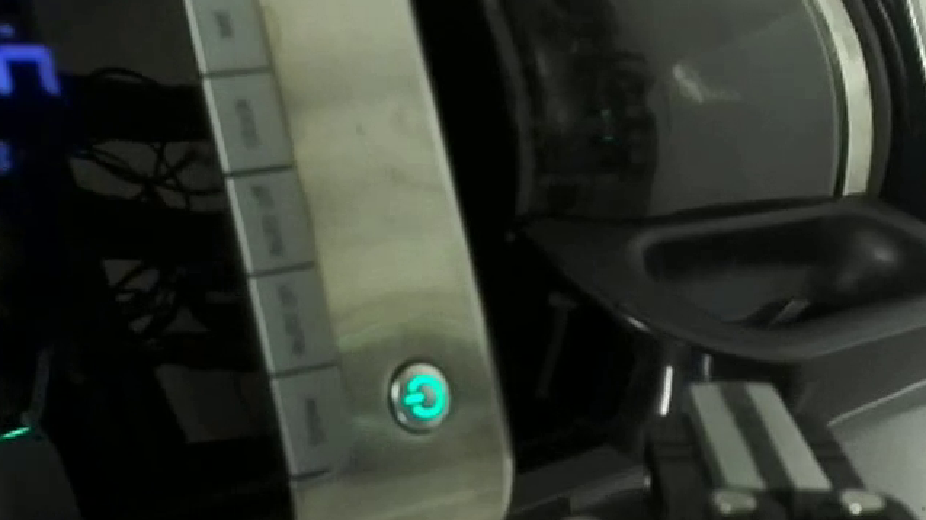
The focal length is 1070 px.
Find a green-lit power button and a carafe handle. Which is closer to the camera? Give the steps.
Green-lit power button: at (420, 395), depth ≈ 18.2 cm
Carafe handle: at (785, 270), depth ≈ 28.1 cm
Comparison: 18.2 < 28.1
Closer to the camera: green-lit power button
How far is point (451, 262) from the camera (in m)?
0.191
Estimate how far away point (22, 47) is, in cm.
15.2
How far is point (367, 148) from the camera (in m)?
0.184
